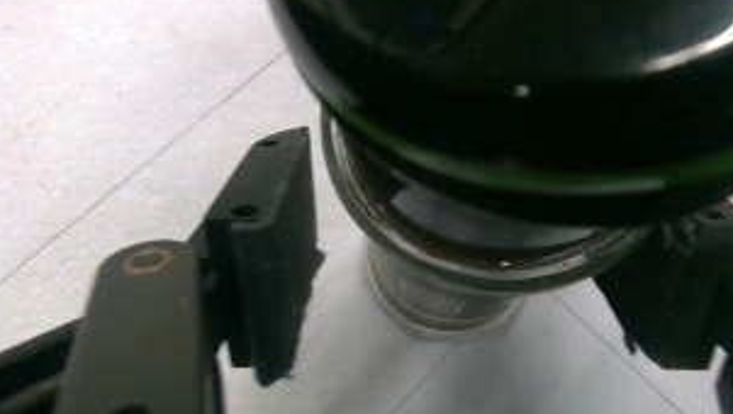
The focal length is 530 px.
Operator: Find the depth of the glossy black lid at (558, 37). No need to be exact.
Robot: 50 mm.
Operator: Looking at this photo, what's the depth of the spot at pixel (517, 368)? No need to be exact.
Robot: 124 mm.
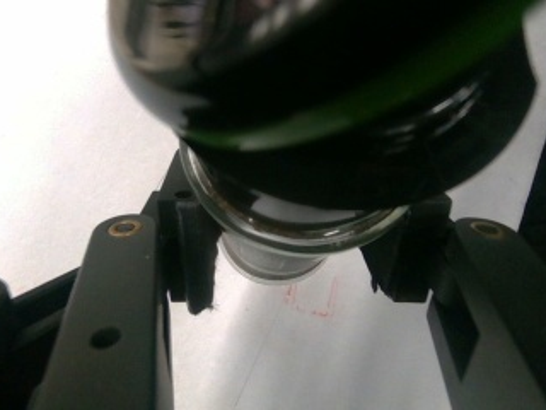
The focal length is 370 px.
Operator: Find the depth of the jar at (287, 231). No need to be exact.
Robot: 81 mm.
Operator: Looking at this photo, what's the depth of the spot at pixel (17, 202)? No need to be exact.
Robot: 198 mm.
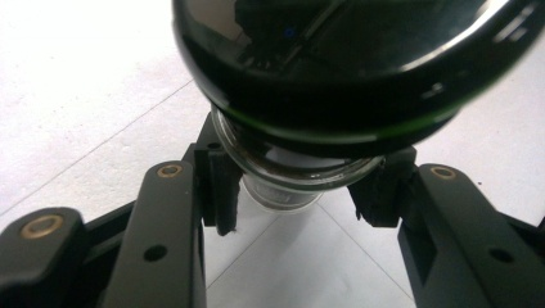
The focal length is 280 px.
Operator: Find the depth of the shiny black lid at (334, 71). No need to be exact.
Robot: 50 mm.
Operator: Looking at this photo, what's the depth of the spot at pixel (95, 49)? No need to be exact.
Robot: 164 mm.
